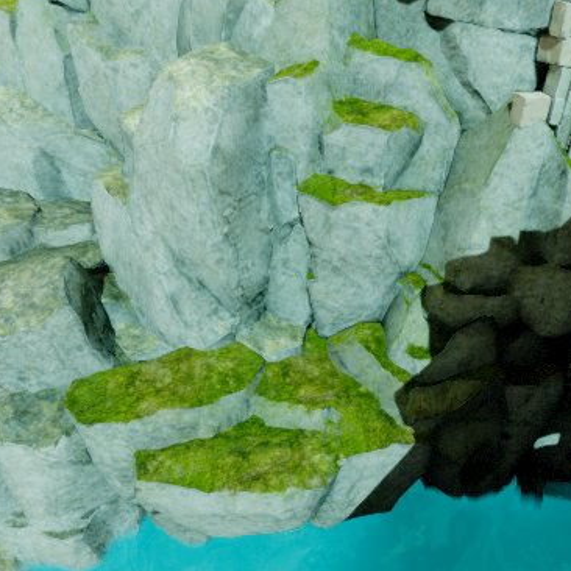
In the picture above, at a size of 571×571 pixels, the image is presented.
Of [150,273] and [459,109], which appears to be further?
[150,273]

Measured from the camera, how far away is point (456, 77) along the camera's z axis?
863 cm

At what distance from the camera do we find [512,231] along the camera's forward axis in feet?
27.9

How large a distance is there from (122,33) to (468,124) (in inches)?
313

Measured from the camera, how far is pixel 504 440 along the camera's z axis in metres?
9.77

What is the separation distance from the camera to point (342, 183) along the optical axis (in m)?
9.39

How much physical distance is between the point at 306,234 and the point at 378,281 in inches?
66.4

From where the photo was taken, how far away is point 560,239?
8232 millimetres

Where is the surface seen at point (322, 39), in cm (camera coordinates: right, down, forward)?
(72, -438, 917)

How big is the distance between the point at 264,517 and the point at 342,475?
5.16 ft

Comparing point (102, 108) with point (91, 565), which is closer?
point (91, 565)

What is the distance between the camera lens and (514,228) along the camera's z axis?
27.9ft

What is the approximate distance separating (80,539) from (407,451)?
20.8 feet

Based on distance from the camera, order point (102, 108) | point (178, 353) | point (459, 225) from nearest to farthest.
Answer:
point (459, 225) → point (178, 353) → point (102, 108)

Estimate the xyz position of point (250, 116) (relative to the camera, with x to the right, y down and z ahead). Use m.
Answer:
(-0.53, -2.94, 9.10)

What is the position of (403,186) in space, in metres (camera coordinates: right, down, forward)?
(2.32, -1.91, 9.50)

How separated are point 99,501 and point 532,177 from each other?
393 inches

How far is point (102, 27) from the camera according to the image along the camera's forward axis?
1215cm

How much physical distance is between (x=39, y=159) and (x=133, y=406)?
287 inches

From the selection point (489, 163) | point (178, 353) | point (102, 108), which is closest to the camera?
point (489, 163)

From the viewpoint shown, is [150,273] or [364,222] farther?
[150,273]

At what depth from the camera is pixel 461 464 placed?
383 inches

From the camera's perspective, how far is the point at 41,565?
34.3ft
